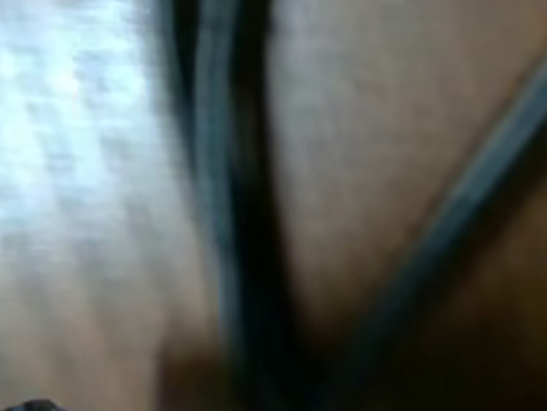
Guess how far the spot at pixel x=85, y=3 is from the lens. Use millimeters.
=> ~98mm
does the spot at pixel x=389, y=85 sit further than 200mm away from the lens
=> no
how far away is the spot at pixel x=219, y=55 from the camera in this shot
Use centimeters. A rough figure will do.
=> ~9cm
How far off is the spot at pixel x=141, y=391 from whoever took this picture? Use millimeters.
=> ~113mm
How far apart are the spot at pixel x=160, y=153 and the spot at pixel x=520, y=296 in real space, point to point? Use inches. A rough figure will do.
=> ~2in
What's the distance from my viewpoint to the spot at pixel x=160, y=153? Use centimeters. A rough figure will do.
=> ~10cm
